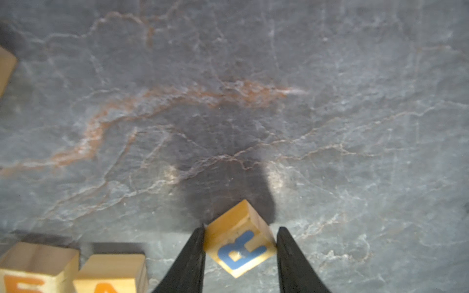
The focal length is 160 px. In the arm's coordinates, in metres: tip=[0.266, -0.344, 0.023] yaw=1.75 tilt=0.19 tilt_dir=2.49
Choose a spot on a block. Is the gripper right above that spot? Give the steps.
Block: at (238, 241)
Spot straight below the gripper: (236, 237)
Gap right in the image ≈ 0.000 m
Gap up in the image ≈ 0.006 m (measured in the arm's xy plane; from this camera angle, the point appears below the landing spot)
Image right, in the arm's axes = (cos(yaw), sin(yaw)) = (cos(1.75), sin(1.75)) = (-0.178, 0.984)
Image up, in the arm's axes = (-sin(yaw), cos(yaw)) = (-0.984, -0.178)
Move = gap right × image right + gap up × image up = 0.000 × (-0.178, 0.984) + 0.006 × (-0.984, -0.178) = (-0.006, -0.001) m
Goal = tip + move = (0.266, -0.344) + (-0.006, -0.001) = (0.260, -0.345) m
Length of the move = √((-0.006)² + (-0.001)²) = 0.006 m
Lined up (within 0.02 m)? 0.006 < 0.02, so yes
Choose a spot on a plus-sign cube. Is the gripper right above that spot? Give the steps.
Plus-sign cube: at (110, 273)
Spot straight below the gripper: (236, 237)
Gap right in the image ≈ -0.070 m
Gap up in the image ≈ -0.012 m
Image right, in the arm's axes = (cos(yaw), sin(yaw)) = (cos(1.75), sin(1.75)) = (-0.178, 0.984)
Image up, in the arm's axes = (-sin(yaw), cos(yaw)) = (-0.984, -0.178)
Move = gap right × image right + gap up × image up = -0.070 × (-0.178, 0.984) + (-0.012) × (-0.984, -0.178) = (0.024, -0.067) m
Goal = tip + move = (0.266, -0.344) + (0.024, -0.067) = (0.290, -0.411) m
Length of the move = √(0.024² + (-0.067)²) = 0.071 m
Lined up (within 0.02 m)? 0.071 ≥ 0.02, so no
